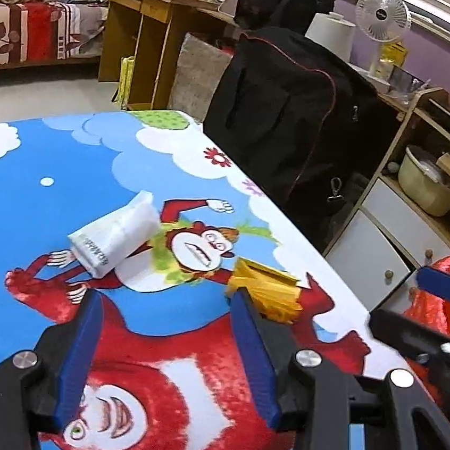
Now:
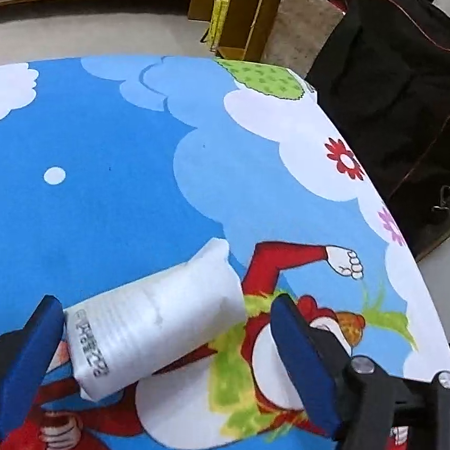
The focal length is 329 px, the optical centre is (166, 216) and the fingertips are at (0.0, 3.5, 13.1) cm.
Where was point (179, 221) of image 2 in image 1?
[120, 195]
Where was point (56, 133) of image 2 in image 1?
[38, 162]
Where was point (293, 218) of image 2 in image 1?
[185, 189]
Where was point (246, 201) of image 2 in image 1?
[155, 183]
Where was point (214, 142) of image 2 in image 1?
[133, 157]
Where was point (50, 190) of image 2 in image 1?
[45, 190]
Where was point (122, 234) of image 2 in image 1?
[90, 204]
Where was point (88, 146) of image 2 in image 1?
[60, 167]
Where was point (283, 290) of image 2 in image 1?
[183, 219]
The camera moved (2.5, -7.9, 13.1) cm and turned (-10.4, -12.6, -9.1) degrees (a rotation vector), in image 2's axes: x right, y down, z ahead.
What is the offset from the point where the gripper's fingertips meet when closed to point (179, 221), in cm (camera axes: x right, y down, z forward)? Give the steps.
In image 1: (120, 195)
Lens distortion: small
With the camera's turn undone = (120, 195) rotated by (10.4, 12.6, 9.1) degrees = (201, 132)
Parallax in y = 132 − 221 = -89 px
Pixels from centre = 132 − 216 = -84 px
Depth = (focal length × move down − pixels from centre × move ahead) / parallax = (329 × (-7.9) − (-84) × 13.1) / (-89) = (-2599.1 − (-1100.4)) / (-89) = -1498.7 / (-89) = 16.8 cm
Right of the camera = (x − centre x) × depth / focal length = (179 − 166) × 16.8 / 329 = 0.7 cm
Down from the camera = (y − centre y) × depth / focal length = (221 − 216) × 16.8 / 329 = 0.3 cm
From the fingertips = (right, down, depth) − fingertips = (0.7, 0.3, 16.8) − (0.0, 3.5, 13.1) = (0.7, -3.2, 3.7) cm
If I closed now, would that point be between the fingertips? no
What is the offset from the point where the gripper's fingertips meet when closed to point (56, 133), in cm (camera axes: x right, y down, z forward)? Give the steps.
In image 1: (38, 162)
Lens distortion: small
With the camera's turn undone = (38, 162) rotated by (10.4, 12.6, 9.1) degrees = (126, 89)
Parallax in x = 126 − 56 = 70 px
Pixels from centre = 126 − 166 = -40 px
Depth = (focal length × move right − pixels from centre × move ahead) / parallax = (329 × 2.5 − (-40) × 13.1) / 70 = (822.5 − (-524)) / 70 = 1346.5 / 70 = 19.2 cm
Right of the camera ≈ -6.9 cm
Down from the camera ≈ -5.2 cm
From the fingertips = (right, down, depth) − fingertips = (-6.9, -5.2, 19.2) − (0.0, 3.5, 13.1) = (-6.9, -8.7, 6.1) cm
If I closed now, would that point be between the fingertips? no
